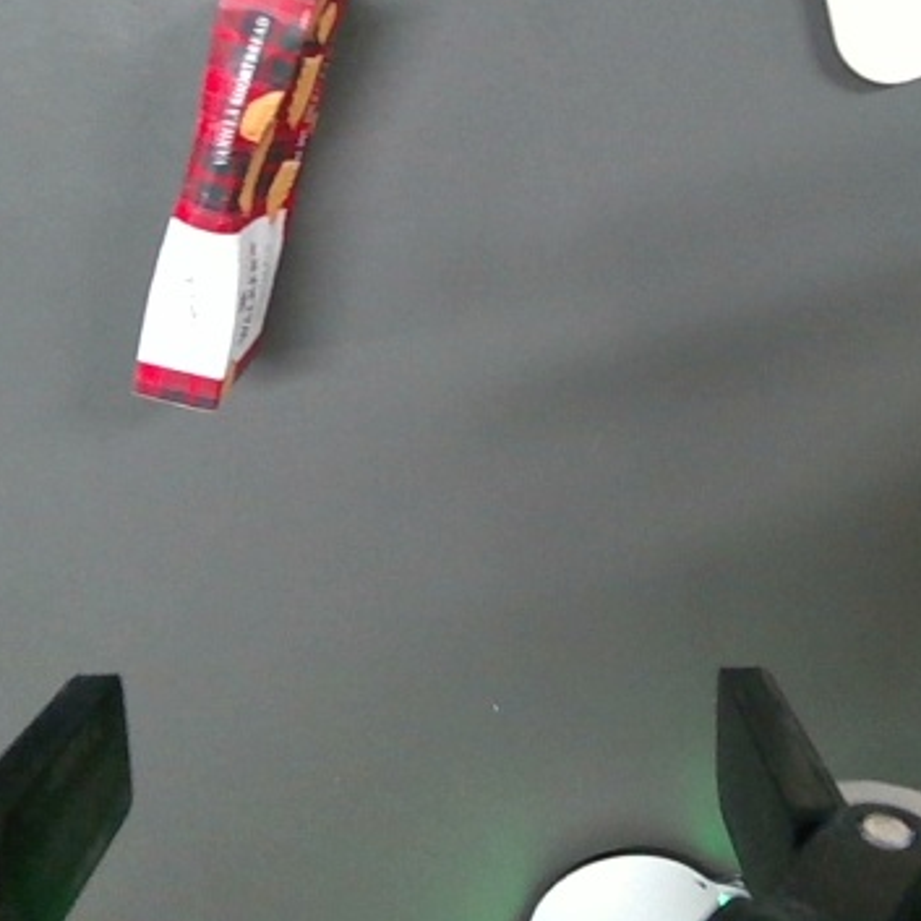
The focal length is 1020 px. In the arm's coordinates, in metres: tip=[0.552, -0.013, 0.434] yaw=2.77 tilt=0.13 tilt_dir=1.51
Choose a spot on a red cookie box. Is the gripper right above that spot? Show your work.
Red cookie box: at (236, 186)
Going straight down, the gripper lands at: (434, 231)
Error right in the picture ~ -0.090 m
Error up in the picture ~ 0.038 m
Picture right, in the arm's axes = (cos(yaw), sin(yaw)) = (cos(2.77), sin(2.77)) = (-0.932, 0.363)
Picture up, in the arm's axes = (-sin(yaw), cos(yaw)) = (-0.363, -0.932)
Move = error right * picture right + error up * picture up = -0.090 * (-0.932, 0.363) + 0.038 * (-0.363, -0.932) = (0.070, -0.068) m
New position = tip + move = (0.552, -0.013) + (0.070, -0.068) = (0.622, -0.081) m
Length of the move = sqrt(0.070**2 + (-0.068)**2) = 0.098 m
Lined up (within 0.02 m)? 0.098 >= 0.02, so no
